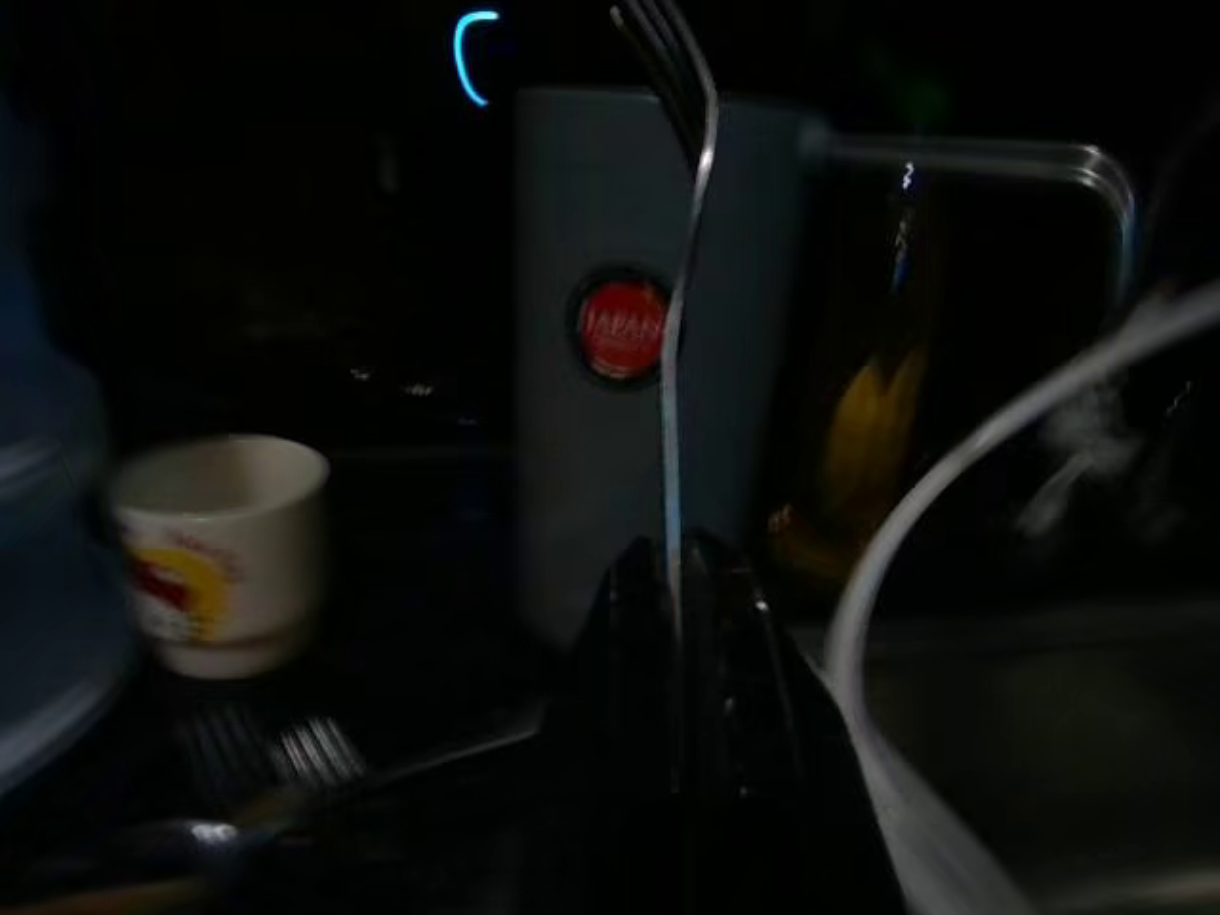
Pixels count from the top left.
Taking its longest dimension, the white cup at (243, 609) measures about ten centimetres.
The distance between the camera and the white cup at (243, 609) comes out to thirty centimetres.
